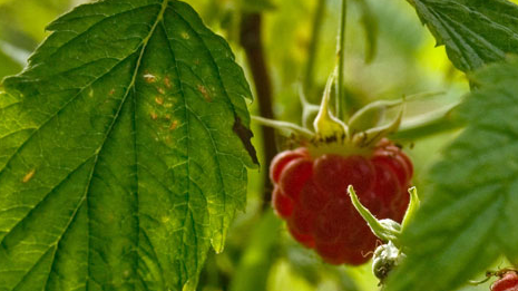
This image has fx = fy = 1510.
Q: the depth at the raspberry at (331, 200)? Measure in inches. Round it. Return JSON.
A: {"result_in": 8}
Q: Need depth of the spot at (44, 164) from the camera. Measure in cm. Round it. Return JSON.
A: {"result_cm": 17}
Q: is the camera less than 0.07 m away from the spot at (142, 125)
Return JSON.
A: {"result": false}
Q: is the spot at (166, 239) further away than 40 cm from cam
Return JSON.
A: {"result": false}
